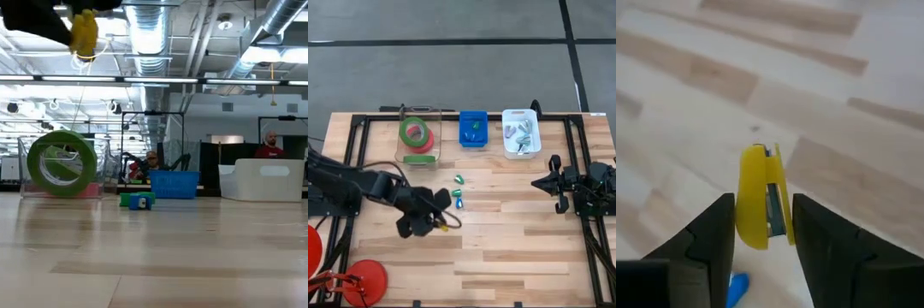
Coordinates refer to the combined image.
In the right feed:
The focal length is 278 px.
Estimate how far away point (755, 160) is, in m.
0.105
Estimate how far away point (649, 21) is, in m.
0.416
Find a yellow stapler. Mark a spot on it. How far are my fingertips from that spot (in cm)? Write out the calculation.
Where the fingertips would meet: at (765, 205), depth ≈ 11.0 cm
Yellow stapler: at (762, 196), depth ≈ 10.3 cm
Ahead = object depth - fingertip depth = 10.3 - 11.0 = -0.7 cm
Right of the fingertips ≈ -0.2 cm
Down from the fingertips ≈ -0.4 cm
Total distance = √(ahead² + right² + down²) = √((-0.7)² + (-0.2)² + (-0.4)²) = 0.8 cm
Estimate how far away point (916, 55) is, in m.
0.239
